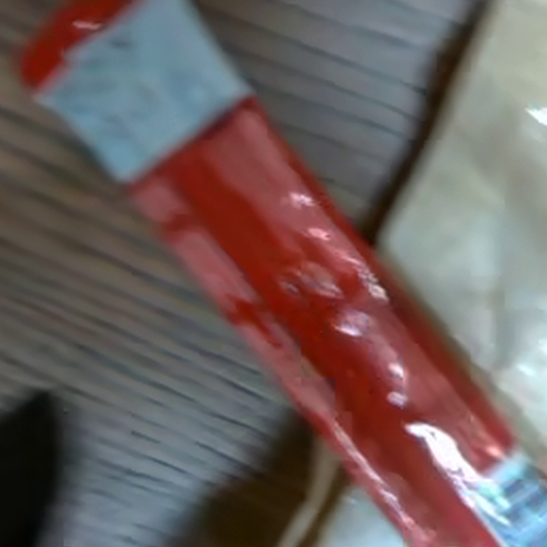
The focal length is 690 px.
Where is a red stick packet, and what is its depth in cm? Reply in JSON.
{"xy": [126, 66], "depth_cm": 12.2}
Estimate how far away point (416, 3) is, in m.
0.136
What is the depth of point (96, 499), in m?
0.146
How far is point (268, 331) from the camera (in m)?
0.125
